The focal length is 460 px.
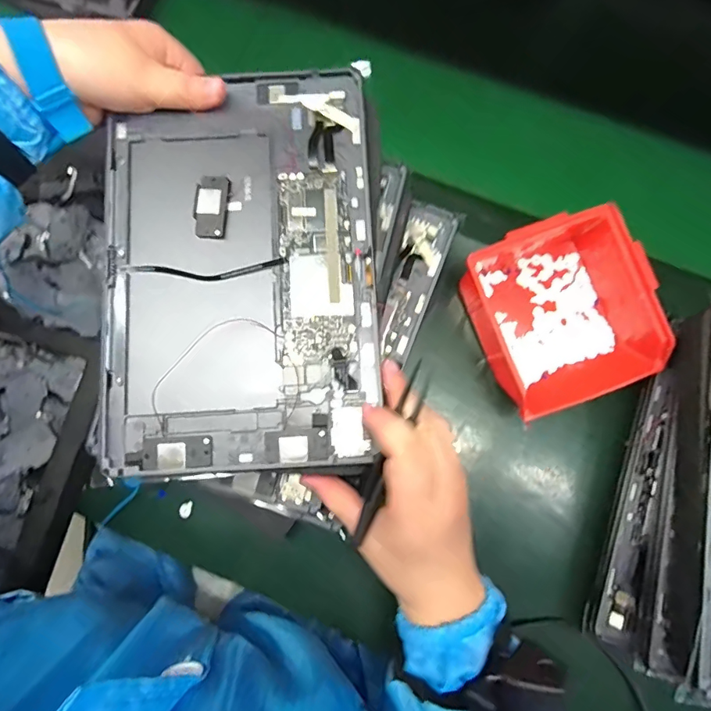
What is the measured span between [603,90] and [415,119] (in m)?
0.257

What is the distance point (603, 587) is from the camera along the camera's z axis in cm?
34.3

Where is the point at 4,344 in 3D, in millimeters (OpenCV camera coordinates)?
(-297, -9, 387)

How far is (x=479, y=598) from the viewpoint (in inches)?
10.86

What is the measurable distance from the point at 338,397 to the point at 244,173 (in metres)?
0.159

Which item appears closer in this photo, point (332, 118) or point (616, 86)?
point (332, 118)

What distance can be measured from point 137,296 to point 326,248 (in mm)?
124

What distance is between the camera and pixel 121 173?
0.973 feet

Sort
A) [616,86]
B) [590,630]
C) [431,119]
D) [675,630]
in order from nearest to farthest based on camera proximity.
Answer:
[675,630] → [590,630] → [431,119] → [616,86]

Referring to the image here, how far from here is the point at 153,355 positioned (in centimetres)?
28.2

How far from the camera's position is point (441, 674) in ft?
0.827

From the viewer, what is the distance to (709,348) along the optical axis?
1.028 ft

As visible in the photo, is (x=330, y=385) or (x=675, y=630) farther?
(x=675, y=630)

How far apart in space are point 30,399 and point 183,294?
19.8cm

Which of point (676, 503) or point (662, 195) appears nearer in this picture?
point (676, 503)

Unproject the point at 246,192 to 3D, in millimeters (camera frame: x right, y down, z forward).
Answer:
(-71, -106, 298)

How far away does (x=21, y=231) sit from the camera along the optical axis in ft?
1.272

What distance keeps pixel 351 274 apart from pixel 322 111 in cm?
11.4

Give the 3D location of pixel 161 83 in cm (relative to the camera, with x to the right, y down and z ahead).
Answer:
(-12.1, -17.0, 28.6)

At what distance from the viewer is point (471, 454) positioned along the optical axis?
38.7cm

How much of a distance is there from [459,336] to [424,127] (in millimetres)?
205

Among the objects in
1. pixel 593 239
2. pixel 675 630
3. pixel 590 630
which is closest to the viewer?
pixel 675 630

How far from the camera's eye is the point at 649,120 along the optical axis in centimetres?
53.4
